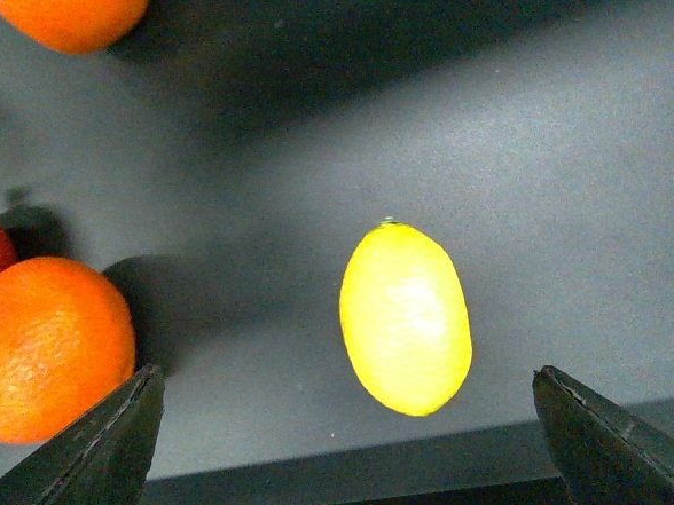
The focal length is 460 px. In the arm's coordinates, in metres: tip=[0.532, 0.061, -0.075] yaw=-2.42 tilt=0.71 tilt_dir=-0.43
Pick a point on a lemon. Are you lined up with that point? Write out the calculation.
Lemon: pixel (407, 317)
Where the gripper would land if lowered straight down: (395, 361)
Error right in the picture ~ 0.005 m
Error up in the picture ~ 0.017 m
Picture right, in the arm's axes = (cos(yaw), sin(yaw)) = (cos(-2.42), sin(-2.42)) = (-0.751, -0.661)
Picture up, in the arm's axes = (-sin(yaw), cos(yaw)) = (0.661, -0.751)
Move = error right * picture right + error up * picture up = 0.005 * (-0.751, -0.661) + 0.017 * (0.661, -0.751) = (0.007, -0.016) m
Target = tip + move = (0.532, 0.061) + (0.007, -0.016) = (0.539, 0.045) m
Distance to move = sqrt(0.007**2 + (-0.016)**2) = 0.017 m
Lined up (within 0.02 m)? 0.017 < 0.02, so yes
